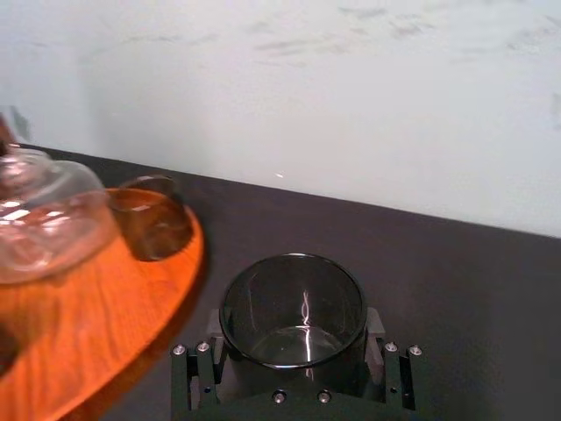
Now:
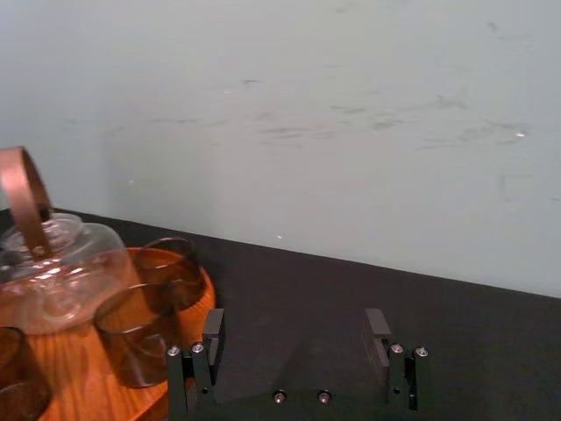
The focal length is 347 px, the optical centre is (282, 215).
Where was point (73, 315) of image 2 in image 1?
[45, 263]
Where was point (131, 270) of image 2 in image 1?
[109, 213]
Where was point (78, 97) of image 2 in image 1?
[43, 13]
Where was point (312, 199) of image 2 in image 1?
[316, 131]
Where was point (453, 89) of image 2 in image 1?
out of view
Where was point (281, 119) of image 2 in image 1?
[280, 30]
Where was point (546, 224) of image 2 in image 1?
out of view
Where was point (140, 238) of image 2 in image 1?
[128, 178]
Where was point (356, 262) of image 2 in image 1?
[366, 204]
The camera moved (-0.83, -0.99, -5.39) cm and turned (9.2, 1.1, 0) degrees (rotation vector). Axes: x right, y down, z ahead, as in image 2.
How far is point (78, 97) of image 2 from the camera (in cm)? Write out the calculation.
Same point in image 1: (43, 13)
Lens distortion: small
Corrected for the turn = (43, 13) rotated by (-9.2, -1.1, 0) degrees = (52, 80)
Shift in x = 52 - 78 = -26 px
Pixels from centre = 52 - 282 = -230 px
Depth = (focal length * move right - pixels from centre * move ahead) / shift = (347 * (-0.83) - (-230) * (-5.39)) / (-26) = (-288.01 - 1239.7) / (-26) = -1527.71 / (-26) = 58.8 cm
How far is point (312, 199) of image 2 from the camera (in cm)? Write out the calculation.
Same point in image 1: (316, 131)
Lens distortion: small
Corrected for the turn = (316, 131) rotated by (-9.2, -1.1, 0) degrees = (309, 188)
Shift in y = 188 - 199 = -11 px
Pixels from centre = 188 - 215 = -27 px
Depth = (focal length * move down - pixels from centre * move ahead) / shift = (347 * (-0.99) - (-27) * (-5.39)) / (-11) = (-343.53 - 145.53) / (-11) = -489.06 / (-11) = 44.5 cm
